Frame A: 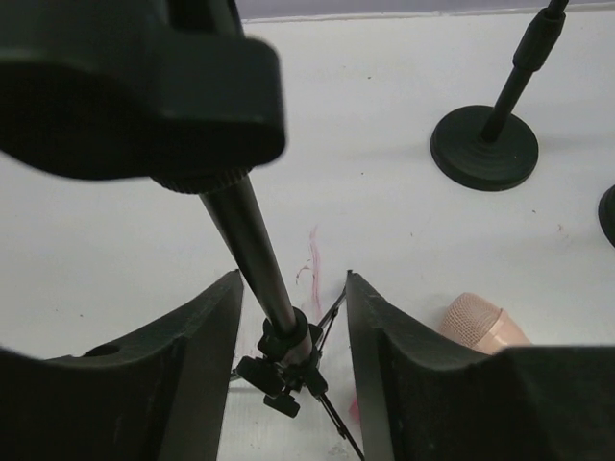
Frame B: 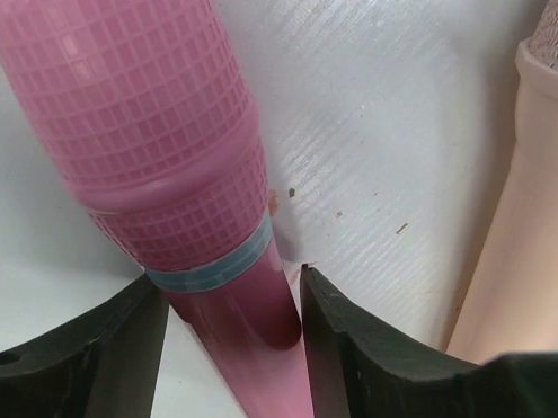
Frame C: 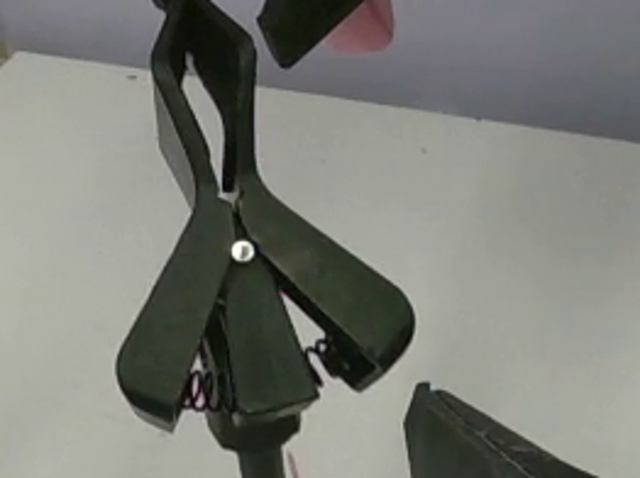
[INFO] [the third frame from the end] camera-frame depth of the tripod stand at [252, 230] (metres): 0.090
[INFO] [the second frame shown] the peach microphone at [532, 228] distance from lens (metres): 0.134
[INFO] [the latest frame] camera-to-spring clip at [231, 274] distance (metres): 0.167
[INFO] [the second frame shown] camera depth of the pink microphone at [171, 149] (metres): 0.084
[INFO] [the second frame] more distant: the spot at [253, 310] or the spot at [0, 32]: spot at [253, 310]
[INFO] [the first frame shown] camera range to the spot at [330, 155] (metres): 0.415
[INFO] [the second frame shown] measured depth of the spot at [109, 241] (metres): 0.137
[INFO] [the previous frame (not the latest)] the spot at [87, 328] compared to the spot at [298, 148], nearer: spot at [87, 328]
